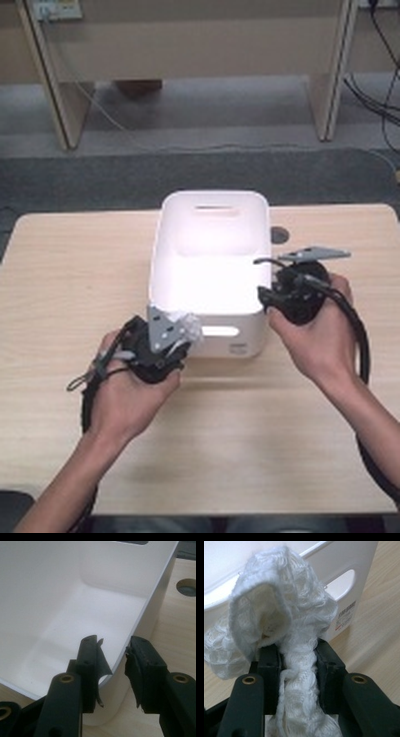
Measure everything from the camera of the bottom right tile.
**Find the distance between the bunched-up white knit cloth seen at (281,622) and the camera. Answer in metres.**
around 0.082 m

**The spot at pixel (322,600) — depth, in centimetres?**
around 8.7 cm

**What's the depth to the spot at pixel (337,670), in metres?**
around 0.075 m

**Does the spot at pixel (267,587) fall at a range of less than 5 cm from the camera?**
no

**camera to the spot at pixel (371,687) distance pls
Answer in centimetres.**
around 6.8 cm

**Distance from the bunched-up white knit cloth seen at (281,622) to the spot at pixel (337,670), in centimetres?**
around 3.2 cm

